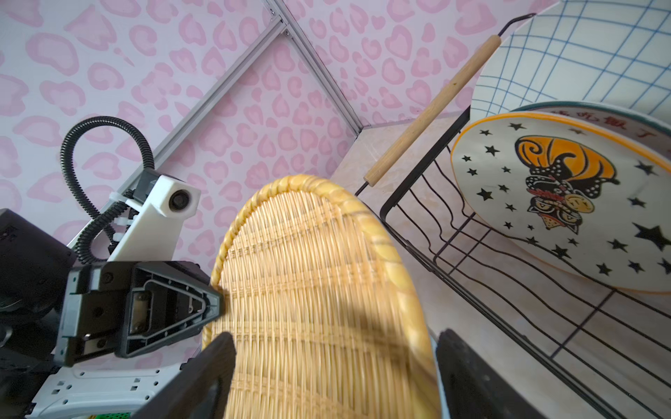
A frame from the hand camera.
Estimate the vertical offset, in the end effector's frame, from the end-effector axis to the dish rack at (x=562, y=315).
13.4 cm down
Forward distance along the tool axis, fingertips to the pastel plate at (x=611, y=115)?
about 12.5 cm
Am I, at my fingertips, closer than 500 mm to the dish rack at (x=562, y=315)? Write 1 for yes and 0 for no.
1
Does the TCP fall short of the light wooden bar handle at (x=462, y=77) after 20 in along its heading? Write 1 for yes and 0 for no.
0
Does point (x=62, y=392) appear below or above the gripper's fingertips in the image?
below
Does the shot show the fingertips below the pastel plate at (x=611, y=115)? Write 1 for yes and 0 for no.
1
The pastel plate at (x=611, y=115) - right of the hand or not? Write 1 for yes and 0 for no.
1
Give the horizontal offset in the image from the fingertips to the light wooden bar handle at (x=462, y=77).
17.2 cm to the right
